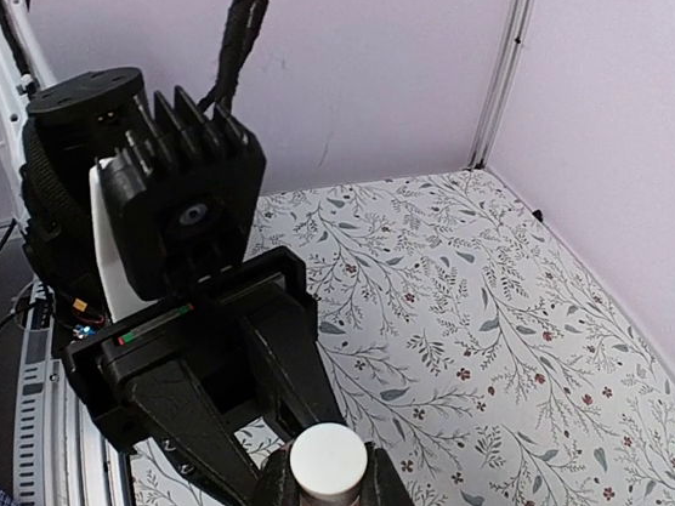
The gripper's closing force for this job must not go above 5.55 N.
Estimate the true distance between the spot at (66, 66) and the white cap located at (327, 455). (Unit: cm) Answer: 62.5
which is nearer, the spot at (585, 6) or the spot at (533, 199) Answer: spot at (585, 6)
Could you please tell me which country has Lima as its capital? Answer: Peru
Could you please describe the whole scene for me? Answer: A black robotic gripper on an arm reaches over a pale surface printed with leafy sprigs and small red flowers. An item with a smooth, rounded white top is at the tips of the gripper. Plain, pale walls enclose the area, and there are metal rails and some wiring on the left.
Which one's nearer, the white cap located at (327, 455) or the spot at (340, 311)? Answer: white cap located at (327, 455)
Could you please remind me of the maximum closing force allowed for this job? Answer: The maximum closing force allowed is 5.55 N.
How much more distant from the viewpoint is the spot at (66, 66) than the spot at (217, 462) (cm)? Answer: 35.7
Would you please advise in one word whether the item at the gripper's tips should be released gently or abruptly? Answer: Gently
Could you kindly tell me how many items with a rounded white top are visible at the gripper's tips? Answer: Just one
